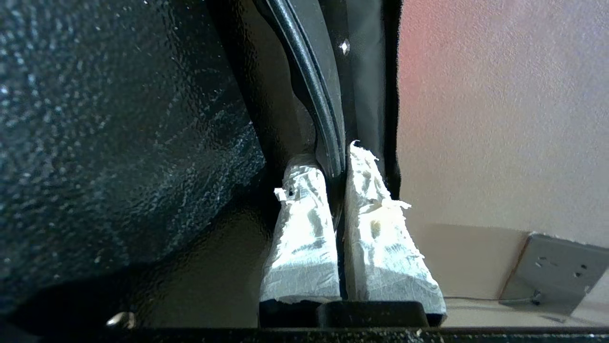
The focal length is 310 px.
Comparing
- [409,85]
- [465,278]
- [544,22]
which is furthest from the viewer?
[465,278]

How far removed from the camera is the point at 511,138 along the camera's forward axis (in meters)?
0.362

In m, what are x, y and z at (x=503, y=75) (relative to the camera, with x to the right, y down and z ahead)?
(0.212, -0.105, 0.326)

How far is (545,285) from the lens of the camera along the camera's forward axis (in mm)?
456

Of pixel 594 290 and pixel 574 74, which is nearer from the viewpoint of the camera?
pixel 574 74

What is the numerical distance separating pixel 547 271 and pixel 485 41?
34.9 centimetres

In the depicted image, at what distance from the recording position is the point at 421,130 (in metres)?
0.413

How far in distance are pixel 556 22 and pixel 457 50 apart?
0.278ft

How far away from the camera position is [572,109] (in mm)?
314

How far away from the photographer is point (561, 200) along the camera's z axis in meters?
0.376

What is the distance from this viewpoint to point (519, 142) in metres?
0.359

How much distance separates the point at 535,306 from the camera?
0.489m

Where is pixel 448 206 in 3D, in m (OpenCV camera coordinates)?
(0.218, 0.053, 0.466)

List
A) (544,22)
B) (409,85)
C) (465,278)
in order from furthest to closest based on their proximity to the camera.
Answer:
(465,278) → (409,85) → (544,22)

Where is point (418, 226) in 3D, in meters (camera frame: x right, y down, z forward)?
(0.191, 0.093, 0.521)

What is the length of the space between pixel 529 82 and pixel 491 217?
20.3cm

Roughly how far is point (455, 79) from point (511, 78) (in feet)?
0.183

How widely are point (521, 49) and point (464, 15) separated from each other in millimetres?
67

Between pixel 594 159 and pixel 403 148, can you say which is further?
pixel 403 148

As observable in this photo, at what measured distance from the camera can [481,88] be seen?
0.345 m

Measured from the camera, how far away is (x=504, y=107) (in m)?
0.345

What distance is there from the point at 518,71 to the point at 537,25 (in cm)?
4.5
